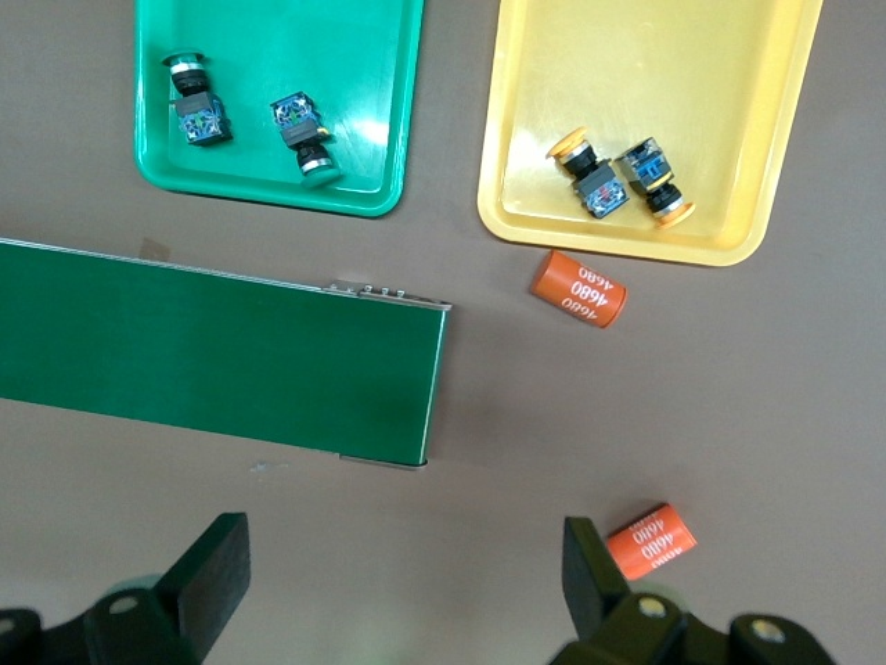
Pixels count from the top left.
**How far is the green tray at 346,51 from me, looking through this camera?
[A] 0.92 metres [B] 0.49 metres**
B

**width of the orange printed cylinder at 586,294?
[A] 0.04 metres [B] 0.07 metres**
A

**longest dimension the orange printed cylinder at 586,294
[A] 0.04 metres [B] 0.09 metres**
B

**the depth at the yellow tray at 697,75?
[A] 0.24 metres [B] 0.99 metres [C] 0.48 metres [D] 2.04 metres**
C

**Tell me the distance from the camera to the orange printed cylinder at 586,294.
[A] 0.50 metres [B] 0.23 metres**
A

